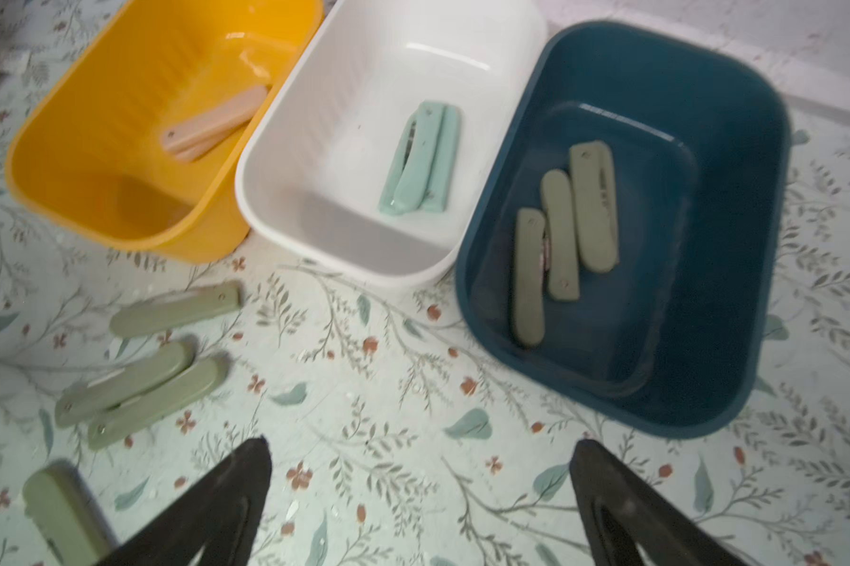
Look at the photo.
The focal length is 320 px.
<question>If the hand sits mid-frame, which side of it, left or right, has more room to spare because of the dark-blue bin at (x=650, y=351)?
A. right B. left</question>
<answer>B</answer>
<question>Suppose the image were accidentally flipped left-to-right. On which side of centre would the yellow box at (x=177, y=54) then be, right or left?
A. left B. right</question>
<answer>B</answer>
